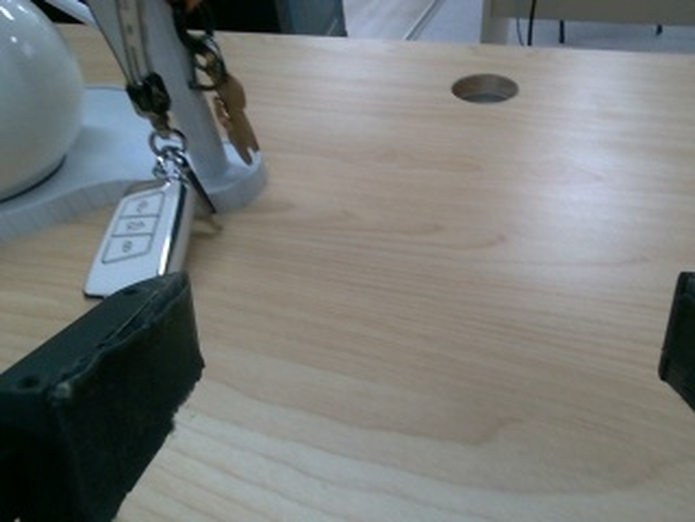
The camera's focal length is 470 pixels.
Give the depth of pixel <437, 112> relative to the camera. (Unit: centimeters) 32.7 centimeters
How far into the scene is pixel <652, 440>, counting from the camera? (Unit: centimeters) 15.2 centimeters
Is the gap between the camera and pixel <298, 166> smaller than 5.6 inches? No
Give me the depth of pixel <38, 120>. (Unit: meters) 0.258 meters
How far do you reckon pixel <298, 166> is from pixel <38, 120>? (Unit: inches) 5.4 inches
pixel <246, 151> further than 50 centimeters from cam No
